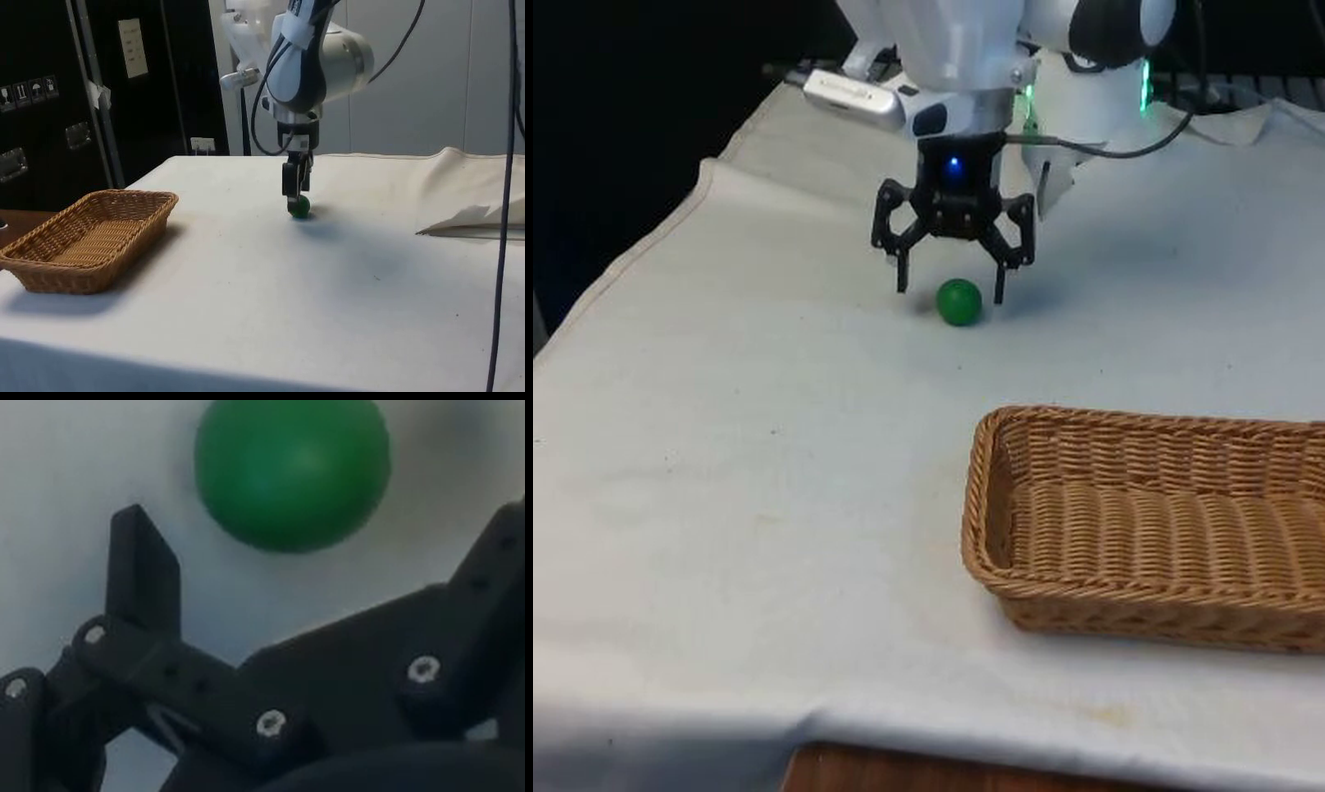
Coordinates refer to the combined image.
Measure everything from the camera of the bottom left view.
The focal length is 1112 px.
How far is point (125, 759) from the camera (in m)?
0.34
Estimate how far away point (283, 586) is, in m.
0.30
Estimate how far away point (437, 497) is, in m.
0.29
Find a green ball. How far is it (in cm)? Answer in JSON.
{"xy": [292, 456], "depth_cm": 23.4}
